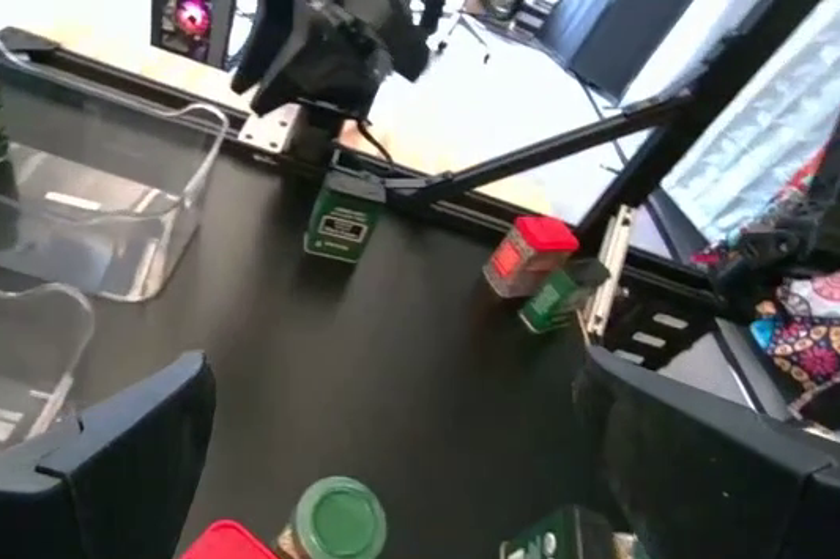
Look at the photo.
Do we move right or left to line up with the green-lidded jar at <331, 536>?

Left.

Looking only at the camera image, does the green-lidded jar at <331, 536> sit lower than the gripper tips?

Yes.

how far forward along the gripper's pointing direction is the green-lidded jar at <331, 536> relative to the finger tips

8.3 cm.

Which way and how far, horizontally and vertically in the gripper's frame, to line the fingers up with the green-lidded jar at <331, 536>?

1.8 cm to the left; 13.0 cm down.

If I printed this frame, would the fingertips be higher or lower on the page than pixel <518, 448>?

Higher.

